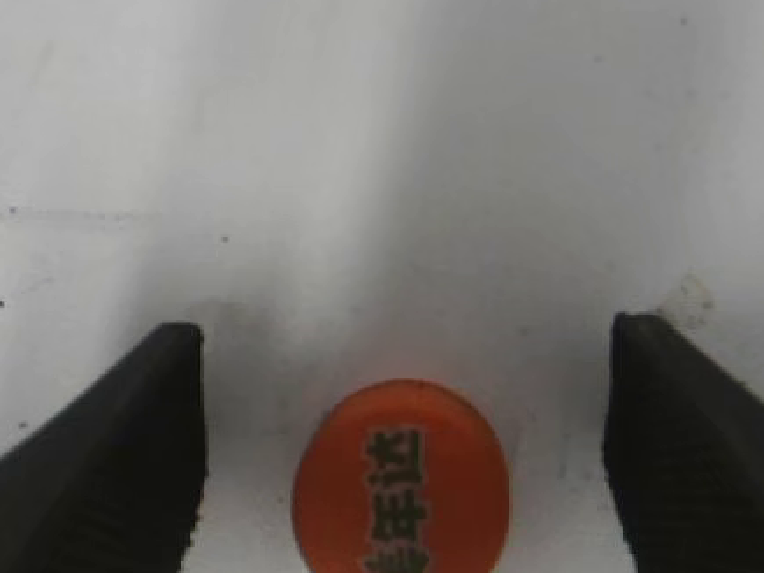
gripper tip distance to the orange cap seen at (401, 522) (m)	0.018
